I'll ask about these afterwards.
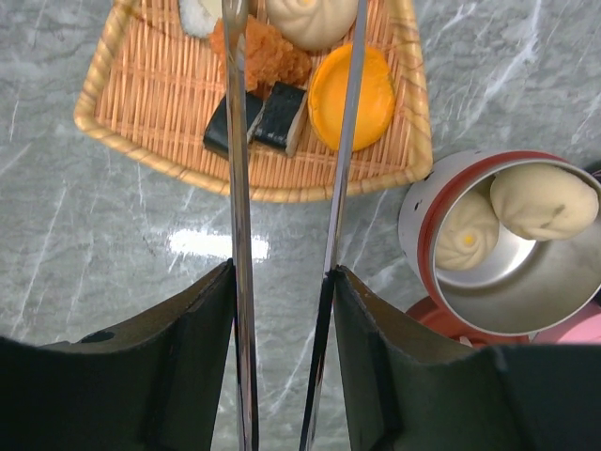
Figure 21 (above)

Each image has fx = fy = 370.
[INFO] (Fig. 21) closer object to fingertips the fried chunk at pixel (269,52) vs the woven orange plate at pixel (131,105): fried chunk
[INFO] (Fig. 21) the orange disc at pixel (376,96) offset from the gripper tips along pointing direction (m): 0.130
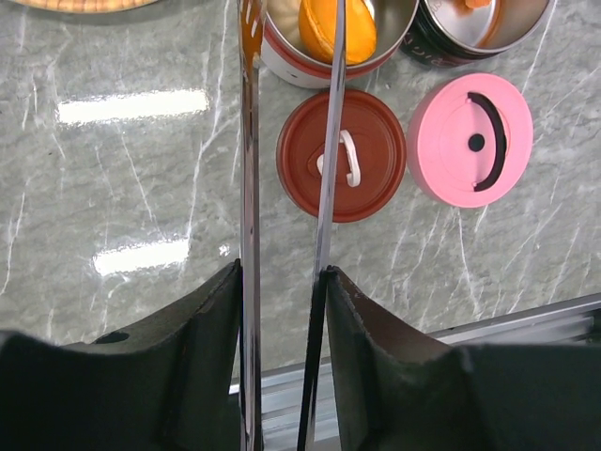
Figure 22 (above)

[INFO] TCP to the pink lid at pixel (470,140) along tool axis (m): 0.197
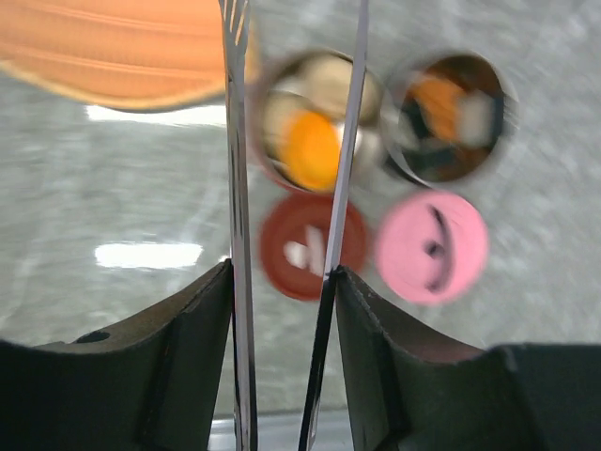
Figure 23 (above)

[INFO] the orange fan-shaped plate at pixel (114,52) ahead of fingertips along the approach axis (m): 0.230
